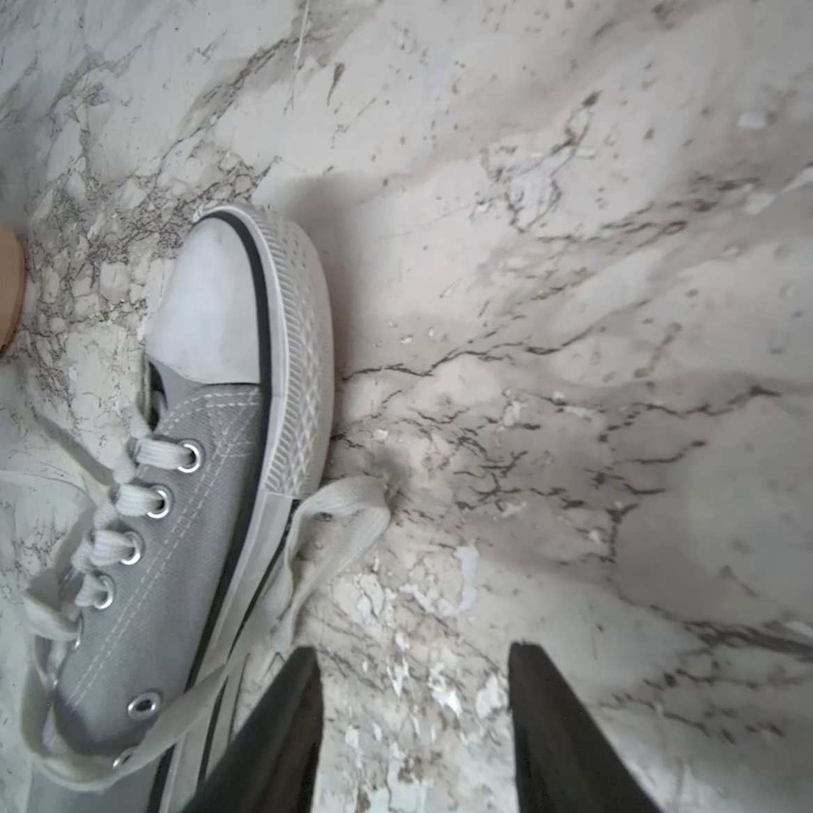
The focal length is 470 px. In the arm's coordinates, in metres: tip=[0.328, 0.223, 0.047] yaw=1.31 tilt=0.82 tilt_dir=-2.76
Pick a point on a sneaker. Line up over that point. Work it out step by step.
Sneaker: pixel (167, 590)
Where the gripper would land: (487, 629)
Offset right in the image: about -0.086 m
Offset up in the image: about 0.007 m
Image right, in the arm's axes = (cos(yaw), sin(yaw)) = (cos(1.31), sin(1.31)) = (0.258, 0.966)
Image up, in the arm's axes = (-sin(yaw), cos(yaw)) = (-0.966, 0.258)
Move = offset right * image right + offset up * image up = -0.086 * (0.258, 0.966) + 0.007 * (-0.966, 0.258) = (-0.029, -0.081) m
New position = tip + move = (0.328, 0.223) + (-0.029, -0.081) = (0.299, 0.142) m
Length of the move = sqrt((-0.029)^2 + (-0.081)^2) = 0.086 m
Lined up before moving (within 0.02 m)? 0.086 >= 0.02, so no
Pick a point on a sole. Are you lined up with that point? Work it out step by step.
Sole: pixel (296, 361)
Where the gripper would land: (487, 629)
Offset right in the image: about -0.050 m
Offset up in the image: about 0.072 m
Image right, in the arm's axes = (cos(yaw), sin(yaw)) = (cos(1.31), sin(1.31)) = (0.258, 0.966)
Image up, in the arm's axes = (-sin(yaw), cos(yaw)) = (-0.966, 0.258)
Move = offset right * image right + offset up * image up = -0.050 * (0.258, 0.966) + 0.072 * (-0.966, 0.258) = (-0.082, -0.030) m
New position = tip + move = (0.328, 0.223) + (-0.082, -0.030) = (0.246, 0.193) m
Length of the move = sqrt((-0.082)^2 + (-0.030)^2) = 0.087 m
Lined up (within 0.02 m)? 0.087 >= 0.02, so no
